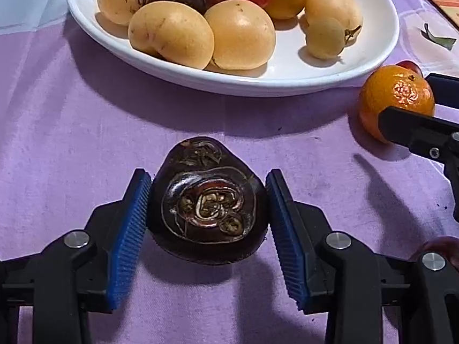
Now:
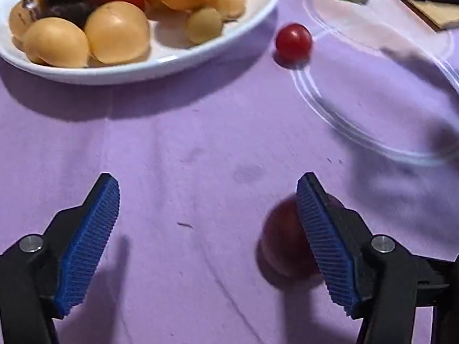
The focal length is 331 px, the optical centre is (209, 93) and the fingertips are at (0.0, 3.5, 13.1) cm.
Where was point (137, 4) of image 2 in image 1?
[261, 6]
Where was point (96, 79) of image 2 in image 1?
[210, 85]
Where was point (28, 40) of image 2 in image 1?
[142, 23]
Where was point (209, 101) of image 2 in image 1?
[331, 131]
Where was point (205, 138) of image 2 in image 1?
[331, 171]
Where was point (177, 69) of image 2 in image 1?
[310, 91]
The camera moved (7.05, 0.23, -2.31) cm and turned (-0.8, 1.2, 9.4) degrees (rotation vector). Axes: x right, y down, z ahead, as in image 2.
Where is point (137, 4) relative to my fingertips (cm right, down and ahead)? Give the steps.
Same point in image 1: (261, 6)
Lens distortion: small
Without the rotation = (261, 6) rotated by (0.8, -1.2, -9.4) degrees = (239, -5)
Parallax in x = 239 - 137 = 102 px
Pixels from centre = 239 - 209 = 30 px
Depth = (focal length * move right - pixels from centre * move ahead) / parallax = (331 * 7.05 - 30 * (-2.31)) / 102 = (2333.55 - (-69.3)) / 102 = 2402.85 / 102 = 23.6 cm
Right of the camera: about -5.4 cm
Down from the camera: about -6.6 cm
Offset = (right, down, depth) - fingertips = (-5.4, -6.6, 23.6) - (0.0, 3.5, 13.1) = (-5.4, -10.1, 10.5) cm
Between the fingers? no
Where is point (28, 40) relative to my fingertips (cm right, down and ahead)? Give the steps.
Same point in image 1: (142, 23)
Lens distortion: too large to triangulate
Estimated depth: about 18.0 cm
Right of the camera: about -11.2 cm
Down from the camera: about -3.3 cm
Offset = (right, down, depth) - fingertips = (-11.2, -3.3, 18.0) - (0.0, 3.5, 13.1) = (-11.2, -6.8, 4.9) cm
Between the fingers? no
